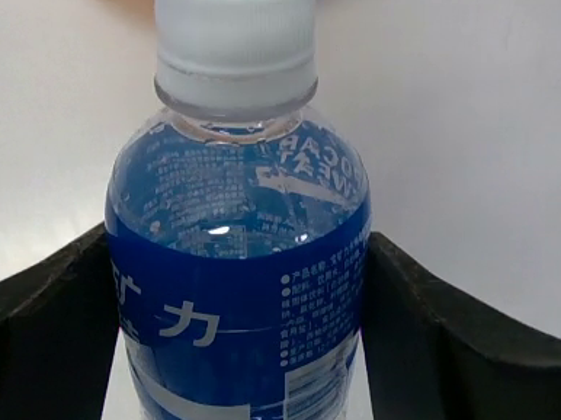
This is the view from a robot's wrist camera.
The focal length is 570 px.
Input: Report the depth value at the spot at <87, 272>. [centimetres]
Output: Around 11.4 cm
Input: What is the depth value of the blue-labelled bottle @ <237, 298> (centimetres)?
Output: Around 11.4 cm
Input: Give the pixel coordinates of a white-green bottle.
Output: I can't spot any white-green bottle.
